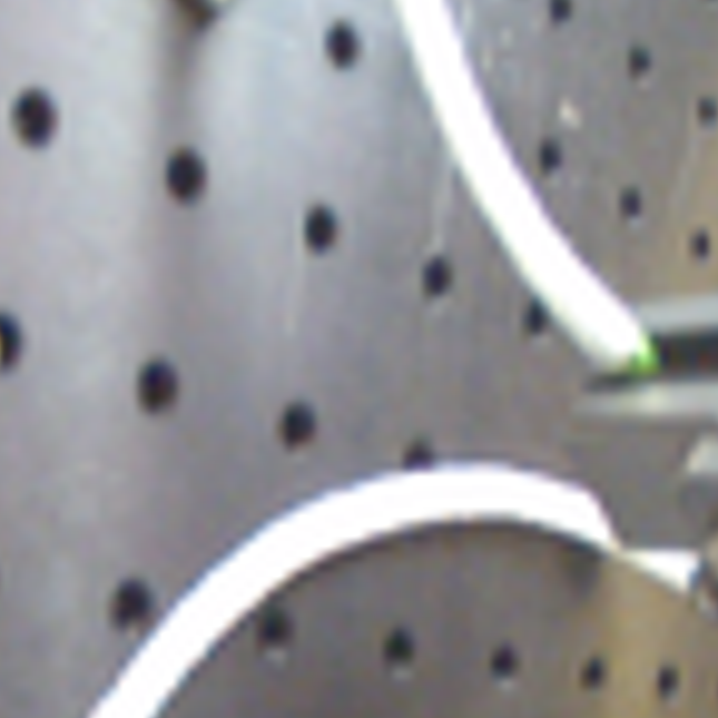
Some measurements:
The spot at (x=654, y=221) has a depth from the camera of 221 millimetres.
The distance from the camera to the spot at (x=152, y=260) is 155 millimetres.
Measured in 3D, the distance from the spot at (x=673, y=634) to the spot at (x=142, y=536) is 125 millimetres.
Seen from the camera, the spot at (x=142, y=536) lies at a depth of 152 millimetres.
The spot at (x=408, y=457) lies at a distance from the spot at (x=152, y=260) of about 58 millimetres.
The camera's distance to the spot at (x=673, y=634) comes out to 220 millimetres.
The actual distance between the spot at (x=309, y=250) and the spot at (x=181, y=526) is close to 40 millimetres.
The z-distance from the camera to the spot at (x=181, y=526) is 156 millimetres.
